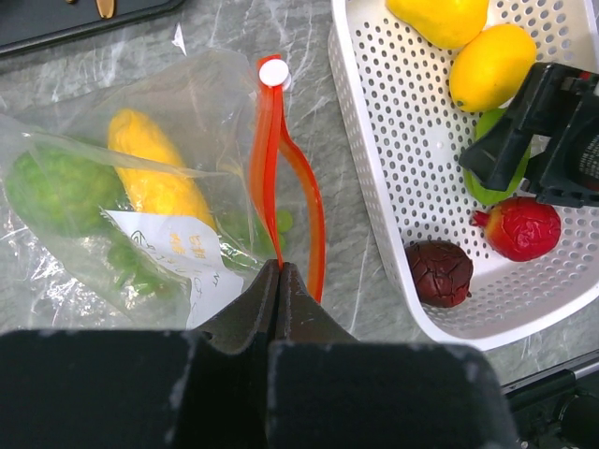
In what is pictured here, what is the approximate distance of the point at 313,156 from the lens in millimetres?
351

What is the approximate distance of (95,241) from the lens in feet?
0.989

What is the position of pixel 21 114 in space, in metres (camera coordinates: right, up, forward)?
(-0.221, 0.090, 0.289)

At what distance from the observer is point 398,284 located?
33.4 centimetres

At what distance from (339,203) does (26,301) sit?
0.284 m

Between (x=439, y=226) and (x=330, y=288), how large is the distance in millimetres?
133

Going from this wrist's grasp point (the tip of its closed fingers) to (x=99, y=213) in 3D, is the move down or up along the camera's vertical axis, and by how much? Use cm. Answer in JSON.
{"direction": "up", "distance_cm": 2.8}

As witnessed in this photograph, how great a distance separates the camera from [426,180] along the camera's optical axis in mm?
378

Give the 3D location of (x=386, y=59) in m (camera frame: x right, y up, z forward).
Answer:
(0.087, 0.165, 0.359)

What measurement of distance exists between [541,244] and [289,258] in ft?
0.789

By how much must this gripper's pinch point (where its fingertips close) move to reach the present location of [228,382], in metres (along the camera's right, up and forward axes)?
(-0.003, -0.003, -0.101)

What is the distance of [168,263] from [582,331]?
0.498 metres

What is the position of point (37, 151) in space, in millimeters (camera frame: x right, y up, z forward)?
(-204, 59, 284)

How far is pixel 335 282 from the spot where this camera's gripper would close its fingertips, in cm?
22.3

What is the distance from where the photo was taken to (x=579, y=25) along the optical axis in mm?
324

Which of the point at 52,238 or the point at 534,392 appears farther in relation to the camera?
the point at 534,392

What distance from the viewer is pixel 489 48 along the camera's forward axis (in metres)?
0.326

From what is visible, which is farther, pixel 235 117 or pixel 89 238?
pixel 235 117

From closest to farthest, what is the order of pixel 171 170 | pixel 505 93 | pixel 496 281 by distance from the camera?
pixel 171 170 → pixel 505 93 → pixel 496 281

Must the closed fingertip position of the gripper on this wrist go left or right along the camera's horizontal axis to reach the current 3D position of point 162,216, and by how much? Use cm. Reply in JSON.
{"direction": "left", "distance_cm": 8.8}

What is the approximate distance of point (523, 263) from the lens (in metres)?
0.403

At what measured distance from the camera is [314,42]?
1.132ft

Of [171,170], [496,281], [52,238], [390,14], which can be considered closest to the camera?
[171,170]

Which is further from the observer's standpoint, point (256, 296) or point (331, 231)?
point (331, 231)

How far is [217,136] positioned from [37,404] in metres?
0.315

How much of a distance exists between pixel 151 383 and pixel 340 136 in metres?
0.346

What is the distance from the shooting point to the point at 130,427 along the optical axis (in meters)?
0.029
